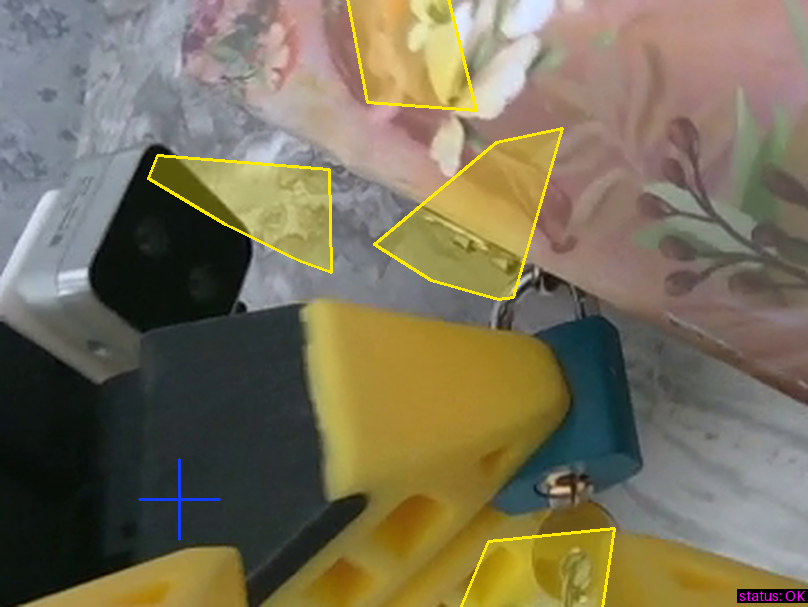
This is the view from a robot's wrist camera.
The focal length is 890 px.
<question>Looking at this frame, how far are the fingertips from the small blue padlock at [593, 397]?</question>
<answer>4 centimetres</answer>
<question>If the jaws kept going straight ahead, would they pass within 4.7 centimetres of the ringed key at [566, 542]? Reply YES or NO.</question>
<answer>YES</answer>
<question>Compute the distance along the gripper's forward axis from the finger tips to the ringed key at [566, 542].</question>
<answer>3 centimetres</answer>
